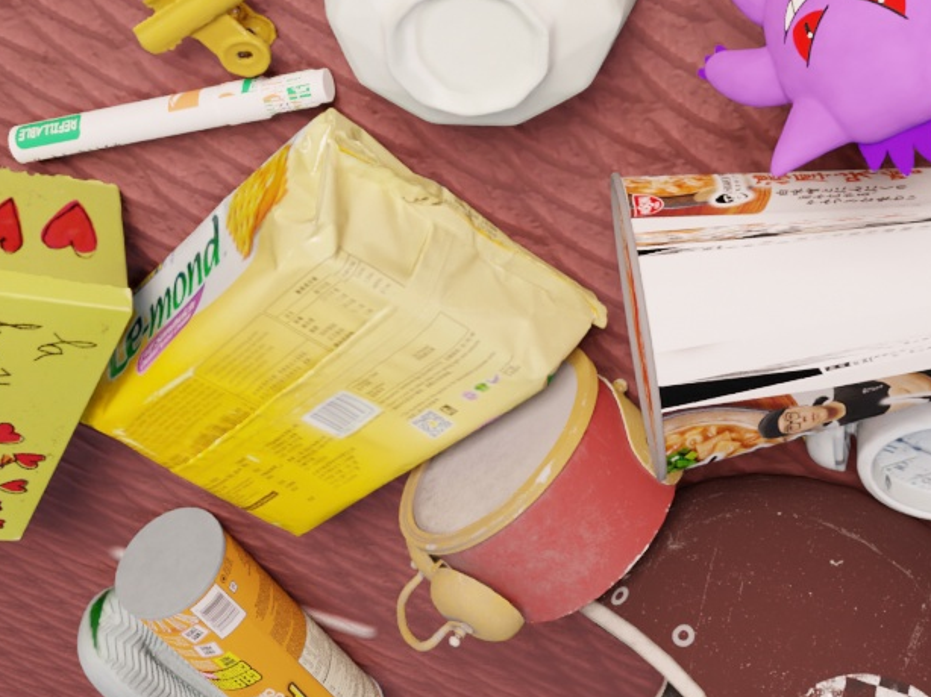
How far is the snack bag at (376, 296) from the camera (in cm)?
65.0
